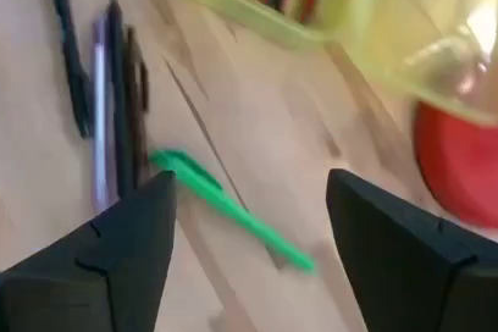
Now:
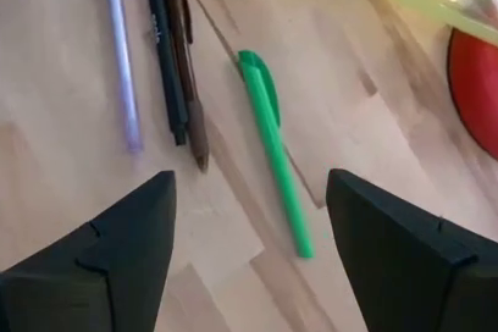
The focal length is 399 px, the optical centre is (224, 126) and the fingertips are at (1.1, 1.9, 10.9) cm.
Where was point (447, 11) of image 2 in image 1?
[411, 82]
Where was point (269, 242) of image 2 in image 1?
[228, 304]
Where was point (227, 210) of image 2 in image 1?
[188, 269]
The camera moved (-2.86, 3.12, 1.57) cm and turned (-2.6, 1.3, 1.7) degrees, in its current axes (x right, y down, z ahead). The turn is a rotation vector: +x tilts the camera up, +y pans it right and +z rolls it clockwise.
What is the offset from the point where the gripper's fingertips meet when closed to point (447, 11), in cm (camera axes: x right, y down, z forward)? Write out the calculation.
Same point in image 1: (411, 82)
Lens distortion: small
With the camera's turn undone = (411, 82) rotated by (2.6, -1.3, -1.7) degrees = (400, 59)
Disparity in y = 59 - 11 = 48 px
Pixels from centre = 59 - 126 = -67 px
Depth = (focal length * move down - pixels from centre * move ahead) / disparity = (399 * 3.12 - (-67) * 1.57) / 48 = (1244.88 - (-105.19)) / 48 = 1350.07 / 48 = 28.1 cm
Right of the camera: about 15.9 cm
Down from the camera: about -8.2 cm
From the fingertips = (right, down, depth) - fingertips = (15.9, -8.2, 28.1) - (1.1, 1.9, 10.9) = (14.8, -10.1, 17.2) cm
Is that point where the fingertips would close? no
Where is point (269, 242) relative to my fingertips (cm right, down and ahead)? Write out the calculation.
Same point in image 1: (228, 304)
Lens distortion: small
With the camera's turn undone = (228, 304) rotated by (2.6, -1.3, -1.7) degrees = (224, 283)
Disparity in x = 224 - 269 = -45 px
Pixels from centre = 224 - 224 = 0 px
Depth = (focal length * move right - pixels from centre * move ahead) / disparity = (399 * (-2.86) - 0 * 1.57) / (-45) = (-1141.14 - 0) / (-45) = -1141.14 / (-45) = 25.4 cm
Right of the camera = (x - centre x) * depth / focal length = (269 - 224) * 25.4 / 399 = 2.9 cm
Down from the camera = (y - centre y) * depth / focal length = (242 - 126) * 25.4 / 399 = 7.4 cm
From the fingertips = (right, down, depth) - fingertips = (2.9, 7.4, 25.4) - (1.1, 1.9, 10.9) = (1.8, 5.5, 14.5) cm
Is that point where the fingertips would close? no
